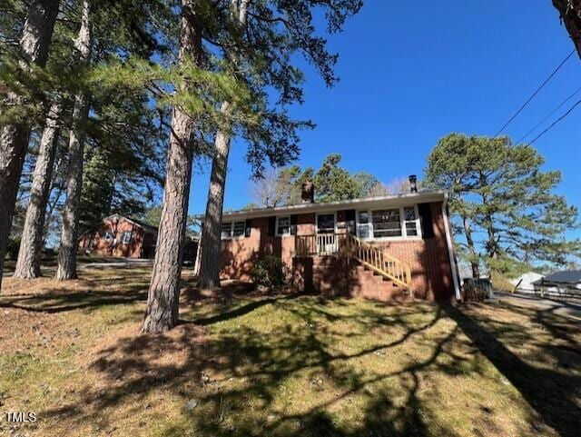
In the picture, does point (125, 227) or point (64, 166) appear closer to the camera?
point (64, 166)

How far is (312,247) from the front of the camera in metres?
11.2

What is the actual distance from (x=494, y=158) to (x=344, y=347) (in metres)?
20.3

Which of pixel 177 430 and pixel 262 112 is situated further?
pixel 262 112

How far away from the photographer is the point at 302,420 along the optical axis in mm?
3066

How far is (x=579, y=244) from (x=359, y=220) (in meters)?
16.9

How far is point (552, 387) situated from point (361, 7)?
413 inches

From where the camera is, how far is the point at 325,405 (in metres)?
3.34

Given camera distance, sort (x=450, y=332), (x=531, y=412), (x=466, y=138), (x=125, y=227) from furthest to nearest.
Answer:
(x=125, y=227) → (x=466, y=138) → (x=450, y=332) → (x=531, y=412)

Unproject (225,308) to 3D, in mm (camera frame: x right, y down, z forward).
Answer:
(-1570, 2174, 6652)

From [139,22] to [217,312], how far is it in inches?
271

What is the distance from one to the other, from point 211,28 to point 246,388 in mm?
6433

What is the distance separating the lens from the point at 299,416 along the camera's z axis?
312 centimetres

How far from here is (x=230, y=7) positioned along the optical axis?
275 inches

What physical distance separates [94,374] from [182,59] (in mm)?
4930

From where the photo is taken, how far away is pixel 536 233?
18438mm

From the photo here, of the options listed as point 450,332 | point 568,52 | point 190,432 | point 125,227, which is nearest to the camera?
point 190,432

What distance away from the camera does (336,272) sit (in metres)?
10.2

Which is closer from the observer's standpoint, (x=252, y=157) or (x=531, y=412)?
(x=531, y=412)

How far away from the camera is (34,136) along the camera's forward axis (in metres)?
16.6

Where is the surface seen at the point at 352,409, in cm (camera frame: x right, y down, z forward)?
(75, 229, 331)

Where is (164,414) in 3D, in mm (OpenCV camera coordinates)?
(-1376, 2146, 3010)

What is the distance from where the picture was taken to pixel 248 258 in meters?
12.8
